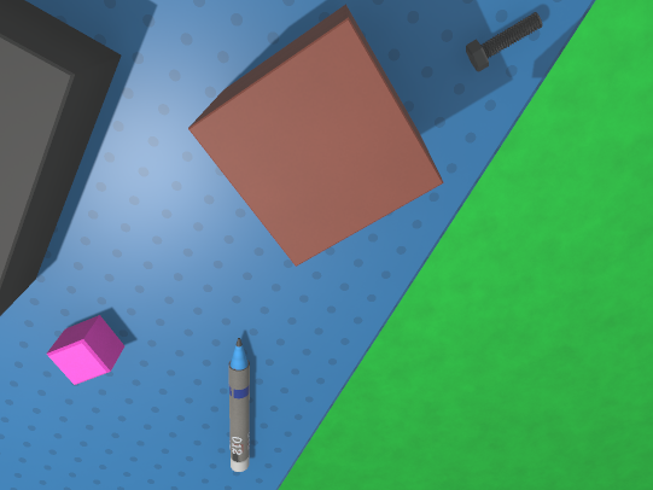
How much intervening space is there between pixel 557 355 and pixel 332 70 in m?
1.322

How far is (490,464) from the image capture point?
4.849ft

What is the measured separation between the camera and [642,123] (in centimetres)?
102.0

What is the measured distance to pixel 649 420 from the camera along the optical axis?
1.389 meters

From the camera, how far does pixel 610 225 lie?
1123 millimetres

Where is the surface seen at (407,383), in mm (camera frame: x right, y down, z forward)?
(208, 355, 1342)

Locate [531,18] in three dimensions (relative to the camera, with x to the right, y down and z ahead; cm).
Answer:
(7.1, -7.8, 18.0)

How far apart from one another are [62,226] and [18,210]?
4.9cm

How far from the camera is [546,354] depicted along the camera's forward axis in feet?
4.233

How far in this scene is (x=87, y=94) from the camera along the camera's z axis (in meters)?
0.181

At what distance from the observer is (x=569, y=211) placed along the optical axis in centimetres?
111.0

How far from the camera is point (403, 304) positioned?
1229 mm

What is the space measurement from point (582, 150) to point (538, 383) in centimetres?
61.7

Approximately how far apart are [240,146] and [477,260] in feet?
3.544

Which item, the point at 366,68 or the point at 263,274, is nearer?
the point at 366,68

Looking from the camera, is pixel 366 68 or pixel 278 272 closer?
pixel 366 68

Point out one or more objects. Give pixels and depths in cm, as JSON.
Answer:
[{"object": "pen", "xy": [239, 408], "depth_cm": 26.3}, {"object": "block", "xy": [318, 140], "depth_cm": 15.3}, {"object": "bolt", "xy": [501, 41], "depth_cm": 18.4}, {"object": "box", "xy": [13, 138], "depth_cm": 16.9}, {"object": "cube", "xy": [86, 350], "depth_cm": 23.5}]

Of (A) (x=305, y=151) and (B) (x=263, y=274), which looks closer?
(A) (x=305, y=151)
